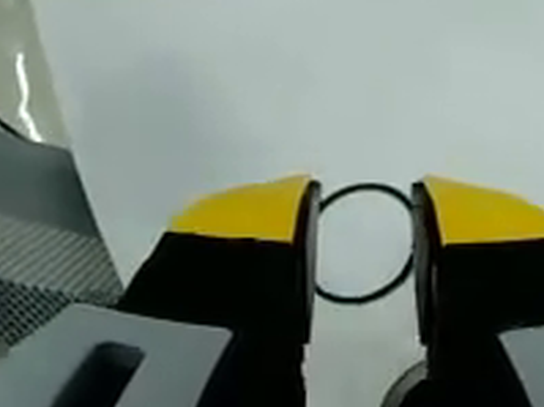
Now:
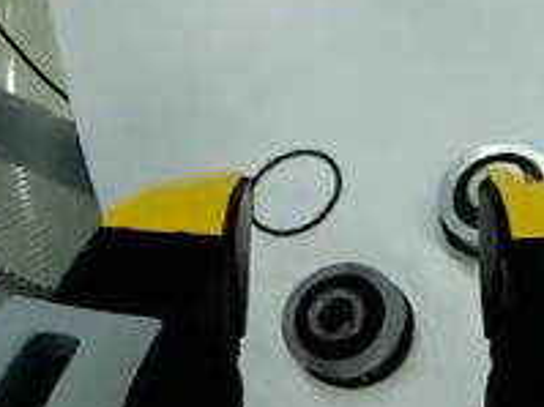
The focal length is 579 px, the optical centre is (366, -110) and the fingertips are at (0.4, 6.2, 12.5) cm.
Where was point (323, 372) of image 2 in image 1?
out of view
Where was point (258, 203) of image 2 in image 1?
[322, 248]
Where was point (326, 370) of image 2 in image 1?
out of view
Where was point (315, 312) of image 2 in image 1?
out of view
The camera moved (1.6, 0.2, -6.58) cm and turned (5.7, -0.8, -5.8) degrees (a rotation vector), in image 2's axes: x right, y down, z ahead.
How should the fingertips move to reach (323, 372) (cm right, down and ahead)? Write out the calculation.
Match in image 1: out of view, so can't triangulate
Depth by eye: about 13.4 cm
Right of the camera: about -1.3 cm
Down from the camera: about 15.1 cm
From the fingertips = (right, down, depth) - fingertips = (-1.3, 15.1, 13.4) - (0.4, 6.2, 12.5) = (-1.7, 8.9, 0.9) cm
Would closing now pinch that exact spot? no
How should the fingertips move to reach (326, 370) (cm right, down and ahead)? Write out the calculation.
Match in image 1: out of view, so can't triangulate
Depth by eye: about 13.4 cm
Right of the camera: about -1.2 cm
Down from the camera: about 14.9 cm
From the fingertips = (right, down, depth) - fingertips = (-1.2, 14.9, 13.4) - (0.4, 6.2, 12.5) = (-1.6, 8.7, 0.9) cm
Would closing now pinch that exact spot? no
